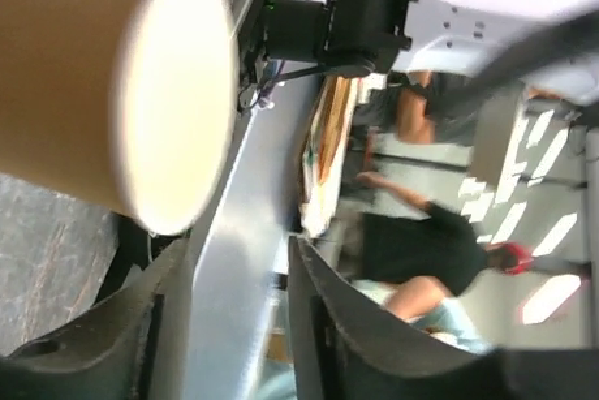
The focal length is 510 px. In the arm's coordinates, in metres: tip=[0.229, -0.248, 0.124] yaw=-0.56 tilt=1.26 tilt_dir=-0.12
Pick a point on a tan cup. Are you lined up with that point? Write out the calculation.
Tan cup: at (94, 94)
Spot straight below the gripper: (113, 223)
Gap right in the image ≈ -0.003 m
Gap up in the image ≈ 0.043 m
Image right, in the arm's axes = (cos(yaw), sin(yaw)) = (cos(-0.56), sin(-0.56)) = (0.847, -0.531)
Image up, in the arm's axes = (-sin(yaw), cos(yaw)) = (0.531, 0.847)
Move = gap right · image right + gap up · image up = -0.003 · (0.847, -0.531) + 0.043 · (0.531, 0.847) = (0.020, 0.038) m
Goal = tip + move = (0.229, -0.248) + (0.020, 0.038) = (0.249, -0.210) m
Length of the move = √(0.020² + 0.038²) = 0.043 m
Lined up (within 0.02 m)? 0.043 ≥ 0.02, so no
